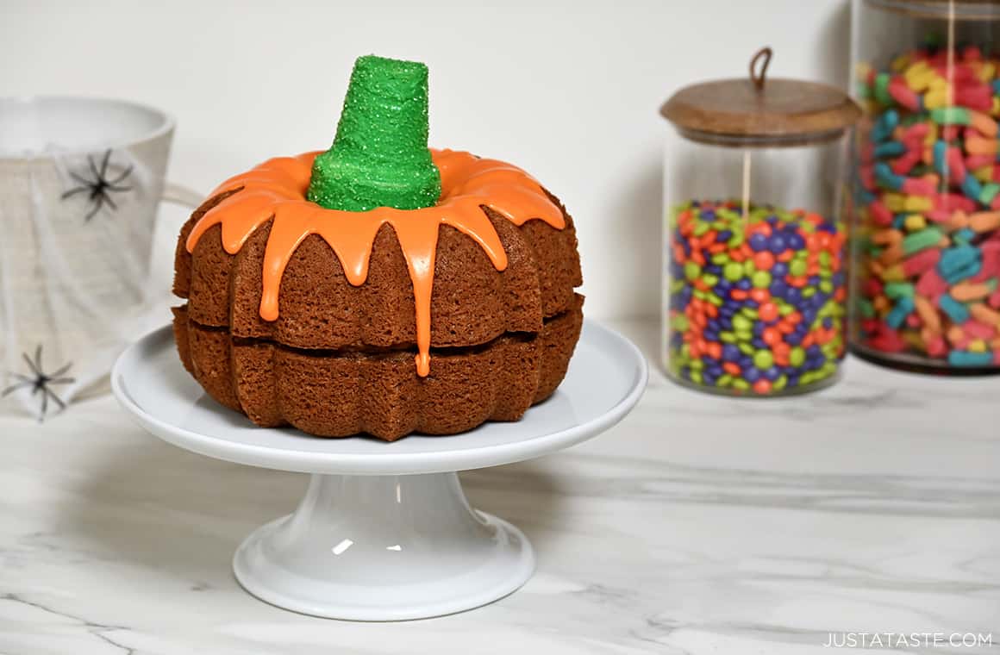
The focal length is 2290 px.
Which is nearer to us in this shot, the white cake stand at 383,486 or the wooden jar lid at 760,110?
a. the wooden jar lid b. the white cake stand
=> b
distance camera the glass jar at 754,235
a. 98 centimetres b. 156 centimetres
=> b
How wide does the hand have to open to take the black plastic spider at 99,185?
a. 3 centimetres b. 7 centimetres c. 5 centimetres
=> c
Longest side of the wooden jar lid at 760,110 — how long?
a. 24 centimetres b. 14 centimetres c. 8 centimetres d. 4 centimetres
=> b
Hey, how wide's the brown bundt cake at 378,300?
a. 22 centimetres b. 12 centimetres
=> a
